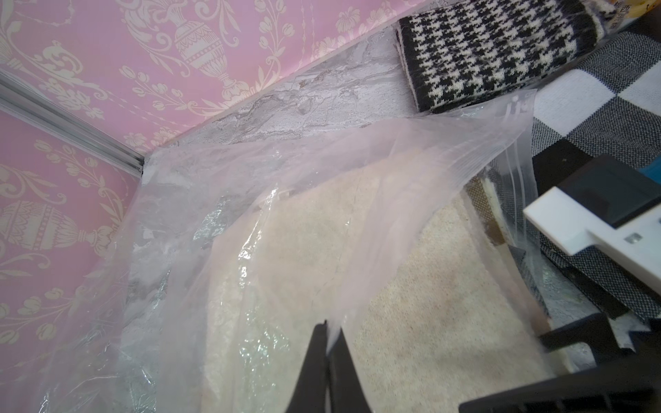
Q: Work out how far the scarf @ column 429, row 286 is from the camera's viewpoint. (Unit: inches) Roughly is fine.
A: I'd estimate 7 inches.
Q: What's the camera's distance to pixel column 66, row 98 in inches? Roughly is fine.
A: Maybe 18 inches.
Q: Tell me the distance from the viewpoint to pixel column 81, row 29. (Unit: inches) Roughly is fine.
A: 15 inches, roughly.
